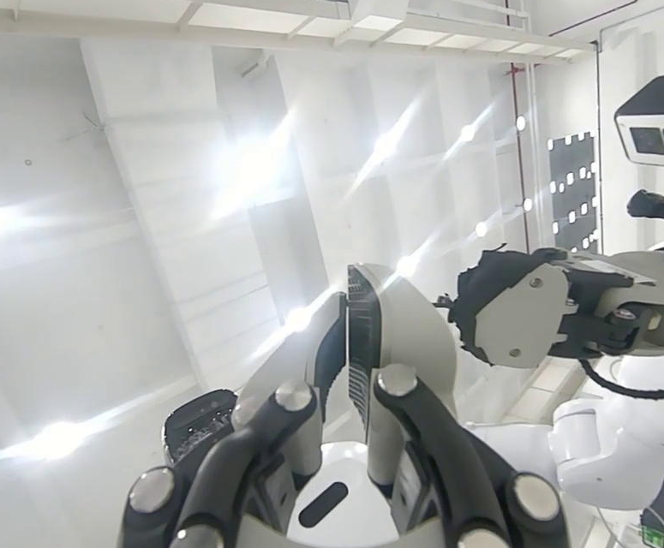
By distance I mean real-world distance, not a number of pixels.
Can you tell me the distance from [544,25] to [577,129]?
1602 mm

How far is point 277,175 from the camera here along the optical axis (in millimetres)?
3384

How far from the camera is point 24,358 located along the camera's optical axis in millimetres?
2361

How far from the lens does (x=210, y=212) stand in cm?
284.0

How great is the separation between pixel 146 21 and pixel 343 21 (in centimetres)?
132.3

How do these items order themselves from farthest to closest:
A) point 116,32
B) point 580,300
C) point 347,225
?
point 347,225
point 116,32
point 580,300

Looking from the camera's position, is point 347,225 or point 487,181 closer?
point 347,225

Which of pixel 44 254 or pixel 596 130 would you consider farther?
pixel 596 130

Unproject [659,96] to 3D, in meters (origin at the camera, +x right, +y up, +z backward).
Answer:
(0.169, 0.091, -0.195)

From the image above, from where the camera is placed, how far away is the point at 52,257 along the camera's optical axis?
2.44m

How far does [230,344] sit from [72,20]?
215.7cm

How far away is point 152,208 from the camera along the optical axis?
8.459 ft

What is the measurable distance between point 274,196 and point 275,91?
871mm

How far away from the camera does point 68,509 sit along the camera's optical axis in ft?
8.29

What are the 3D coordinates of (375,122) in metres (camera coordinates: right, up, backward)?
(0.461, 1.557, -3.982)

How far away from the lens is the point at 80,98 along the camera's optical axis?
2579 mm

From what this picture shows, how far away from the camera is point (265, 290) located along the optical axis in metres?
3.16

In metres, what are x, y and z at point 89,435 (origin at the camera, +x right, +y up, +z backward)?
(-1.639, -1.104, -2.594)

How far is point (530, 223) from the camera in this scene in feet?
20.25

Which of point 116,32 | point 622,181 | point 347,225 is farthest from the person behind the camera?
point 622,181

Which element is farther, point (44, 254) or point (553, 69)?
point (553, 69)

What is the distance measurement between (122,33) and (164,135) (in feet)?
1.86

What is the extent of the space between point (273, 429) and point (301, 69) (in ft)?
12.42
